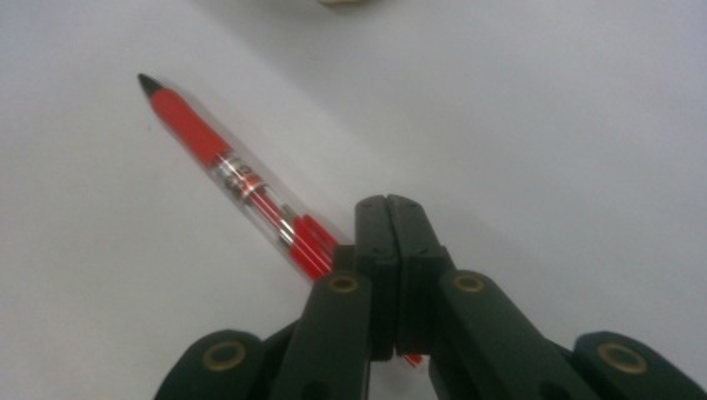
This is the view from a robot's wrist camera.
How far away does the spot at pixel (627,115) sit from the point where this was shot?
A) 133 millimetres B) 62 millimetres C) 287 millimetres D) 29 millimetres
A
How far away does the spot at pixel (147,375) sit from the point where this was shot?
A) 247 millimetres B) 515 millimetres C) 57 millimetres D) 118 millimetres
D
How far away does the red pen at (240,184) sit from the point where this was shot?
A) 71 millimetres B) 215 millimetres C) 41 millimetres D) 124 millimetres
D
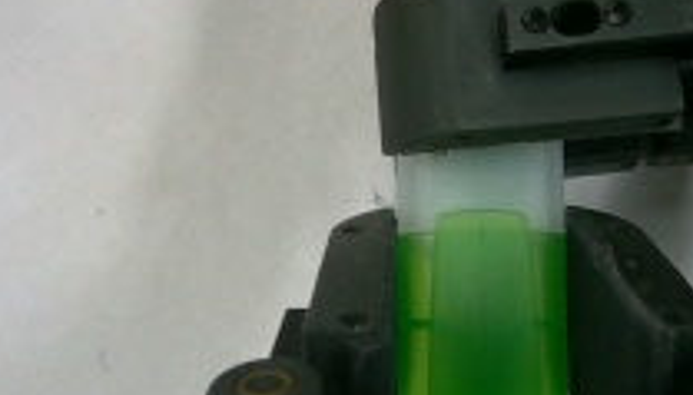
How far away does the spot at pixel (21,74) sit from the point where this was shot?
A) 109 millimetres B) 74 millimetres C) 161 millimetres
C
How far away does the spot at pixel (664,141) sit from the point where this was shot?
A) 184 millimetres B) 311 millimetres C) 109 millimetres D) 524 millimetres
C
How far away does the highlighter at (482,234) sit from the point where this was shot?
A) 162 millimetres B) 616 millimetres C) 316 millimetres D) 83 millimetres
D
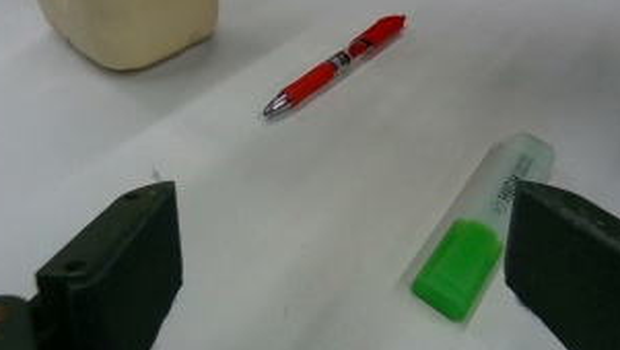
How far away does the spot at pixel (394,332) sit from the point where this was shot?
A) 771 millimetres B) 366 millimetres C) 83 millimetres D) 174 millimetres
D
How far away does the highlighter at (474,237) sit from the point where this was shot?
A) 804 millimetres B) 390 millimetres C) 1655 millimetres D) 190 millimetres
D
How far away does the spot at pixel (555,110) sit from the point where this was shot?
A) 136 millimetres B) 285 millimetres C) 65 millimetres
B
